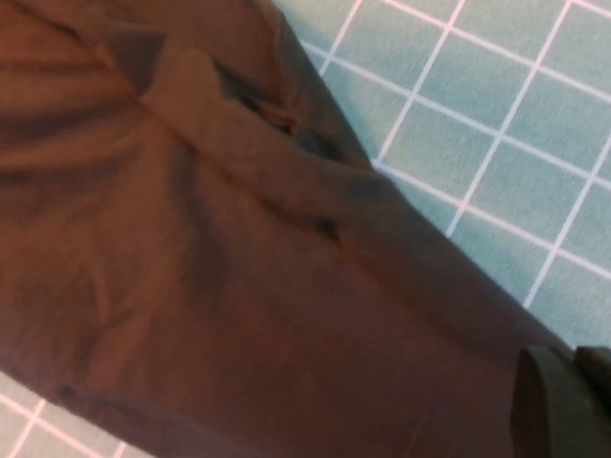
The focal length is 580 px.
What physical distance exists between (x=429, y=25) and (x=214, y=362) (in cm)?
20.6

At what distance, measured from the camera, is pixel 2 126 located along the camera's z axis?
1.098 feet

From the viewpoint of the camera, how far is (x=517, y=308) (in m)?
0.27

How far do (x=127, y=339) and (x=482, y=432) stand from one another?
0.18 meters

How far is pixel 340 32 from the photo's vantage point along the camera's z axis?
0.31 metres

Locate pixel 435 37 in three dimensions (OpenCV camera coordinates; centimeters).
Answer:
(6.7, -9.9, 29.5)

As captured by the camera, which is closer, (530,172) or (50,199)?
(530,172)

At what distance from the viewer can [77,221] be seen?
0.32 m

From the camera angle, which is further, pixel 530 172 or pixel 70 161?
pixel 70 161

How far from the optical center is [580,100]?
0.912 feet

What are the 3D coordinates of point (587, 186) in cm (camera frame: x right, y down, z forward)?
(13.7, -2.1, 27.3)

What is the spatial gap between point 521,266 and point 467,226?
33 mm

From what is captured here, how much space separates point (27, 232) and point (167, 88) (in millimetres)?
107

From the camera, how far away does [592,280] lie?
268 millimetres

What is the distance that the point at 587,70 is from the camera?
27.9 centimetres

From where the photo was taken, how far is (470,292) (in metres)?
0.27

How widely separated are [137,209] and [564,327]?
22.5cm

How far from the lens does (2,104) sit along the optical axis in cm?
33.6

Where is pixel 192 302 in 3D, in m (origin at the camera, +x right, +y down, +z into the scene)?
(-0.058, 0.038, 0.304)

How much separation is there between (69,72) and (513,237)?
0.825 feet
